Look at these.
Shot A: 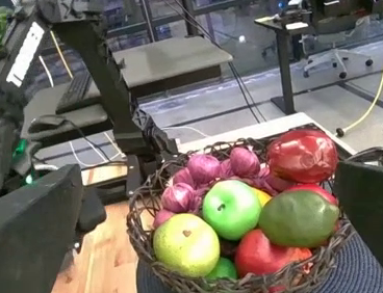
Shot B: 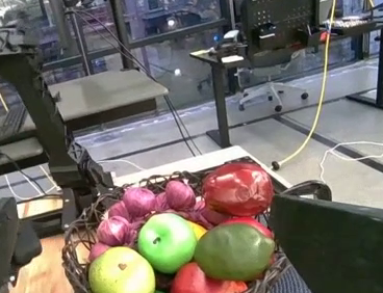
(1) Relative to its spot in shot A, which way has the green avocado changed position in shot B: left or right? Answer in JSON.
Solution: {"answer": "left"}
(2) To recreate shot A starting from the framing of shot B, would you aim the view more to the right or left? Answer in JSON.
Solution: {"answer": "left"}
